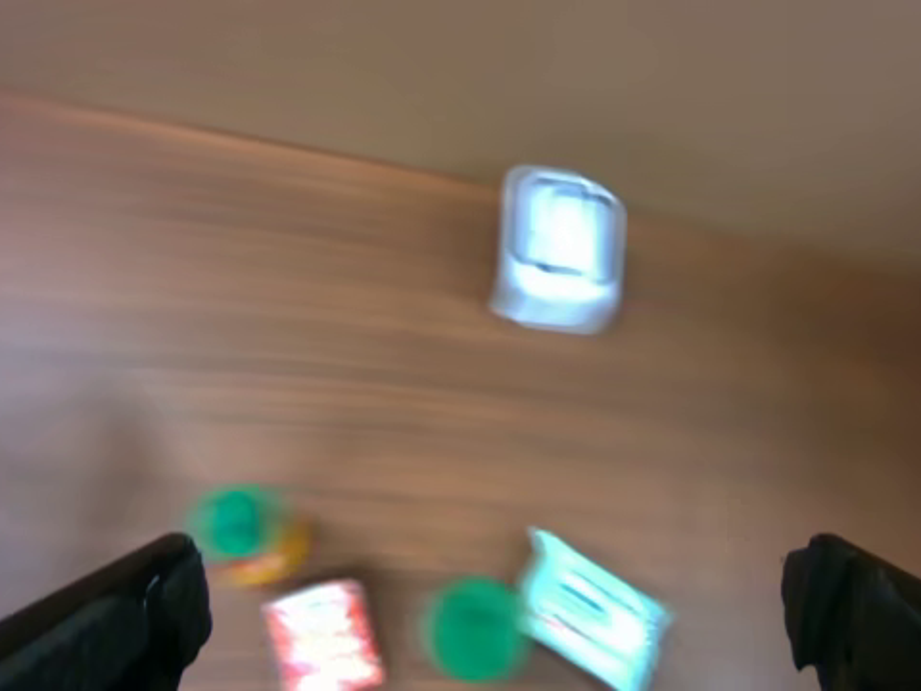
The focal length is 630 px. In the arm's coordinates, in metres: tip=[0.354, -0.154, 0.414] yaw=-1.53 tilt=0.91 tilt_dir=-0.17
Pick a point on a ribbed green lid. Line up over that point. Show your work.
Ribbed green lid: pixel (476, 642)
Going straight down, the gripper lands at: (355, 614)
Offset right in the picture ≈ 0.076 m
Offset up in the picture ≈ -0.016 m
Picture right, in the arm's axes = (cos(yaw), sin(yaw)) = (cos(-1.53), sin(-1.53)) = (0.041, -0.999)
Picture up, in the arm's axes = (-sin(yaw), cos(yaw)) = (0.999, 0.041)
Move = offset right × picture right + offset up × picture up = 0.076 × (0.041, -0.999) + (-0.016) × (0.999, 0.041) = (-0.013, -0.077) m
Goal = tip + move = (0.354, -0.154) + (-0.013, -0.077) = (0.341, -0.231) m
Length of the move = √((-0.013)² + (-0.077)²) = 0.078 m
Already lined up (within 0.02 m)? 0.078 ≥ 0.02, so no
